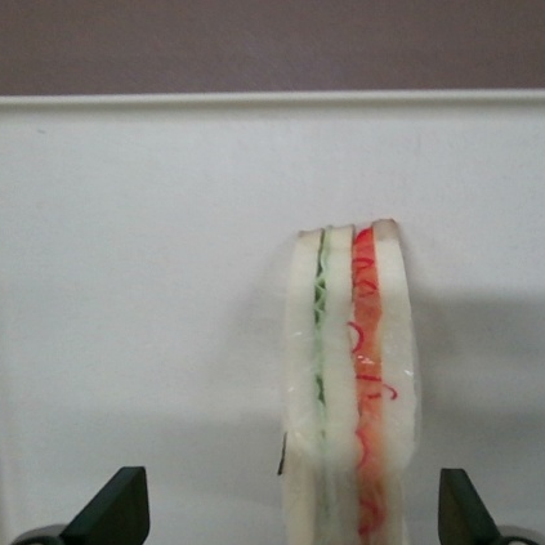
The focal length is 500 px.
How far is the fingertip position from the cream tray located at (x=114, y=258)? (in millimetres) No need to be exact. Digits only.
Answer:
149
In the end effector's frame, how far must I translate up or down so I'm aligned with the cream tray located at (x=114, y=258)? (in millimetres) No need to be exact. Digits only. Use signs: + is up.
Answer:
+66
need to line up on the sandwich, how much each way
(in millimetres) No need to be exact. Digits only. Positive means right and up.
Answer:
+18, +24
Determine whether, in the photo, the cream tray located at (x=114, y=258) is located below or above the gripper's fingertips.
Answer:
above
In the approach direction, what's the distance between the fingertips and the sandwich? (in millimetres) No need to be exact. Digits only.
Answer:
18
